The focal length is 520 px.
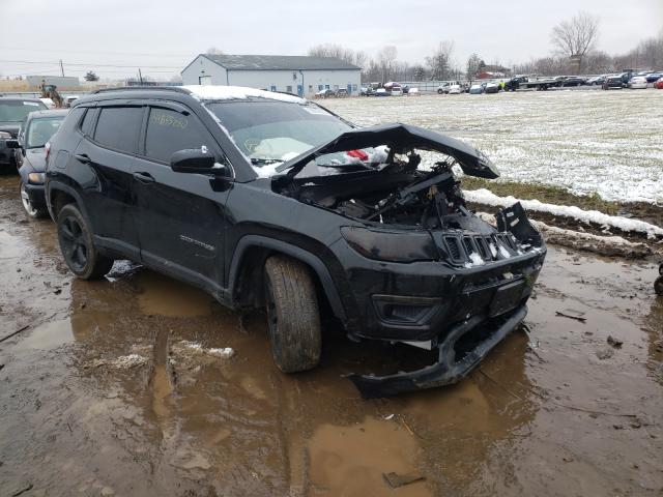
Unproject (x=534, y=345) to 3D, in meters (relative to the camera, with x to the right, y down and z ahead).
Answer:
(1.45, 0.69, 3.70)

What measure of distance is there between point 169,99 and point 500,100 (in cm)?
3857

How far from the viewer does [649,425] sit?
9.16ft

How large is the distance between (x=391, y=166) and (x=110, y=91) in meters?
2.84

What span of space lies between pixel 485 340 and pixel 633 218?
4.37 meters

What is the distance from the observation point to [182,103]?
153 inches

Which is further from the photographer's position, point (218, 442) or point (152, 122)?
point (152, 122)

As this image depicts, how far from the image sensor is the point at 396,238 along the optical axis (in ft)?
9.26

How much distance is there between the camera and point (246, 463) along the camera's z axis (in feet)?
8.57

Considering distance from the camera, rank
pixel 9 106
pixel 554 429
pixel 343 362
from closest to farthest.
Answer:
pixel 554 429 → pixel 343 362 → pixel 9 106

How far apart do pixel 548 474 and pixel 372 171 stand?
85.1 inches

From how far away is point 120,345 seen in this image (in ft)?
12.7

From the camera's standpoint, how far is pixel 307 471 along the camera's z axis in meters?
2.54

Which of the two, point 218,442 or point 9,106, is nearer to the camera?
point 218,442

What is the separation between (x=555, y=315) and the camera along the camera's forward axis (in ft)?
13.6

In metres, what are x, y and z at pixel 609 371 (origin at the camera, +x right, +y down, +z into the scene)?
(1.79, 0.79, 3.33)

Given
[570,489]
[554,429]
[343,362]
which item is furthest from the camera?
[343,362]

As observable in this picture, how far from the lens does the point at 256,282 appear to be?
3.47 m

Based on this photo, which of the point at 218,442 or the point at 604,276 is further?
the point at 604,276

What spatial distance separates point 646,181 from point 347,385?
7.27 meters

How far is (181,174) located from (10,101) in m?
11.7

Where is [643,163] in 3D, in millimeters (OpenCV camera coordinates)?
(6100, -1669, 10070)

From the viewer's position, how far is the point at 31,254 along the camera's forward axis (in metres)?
6.23
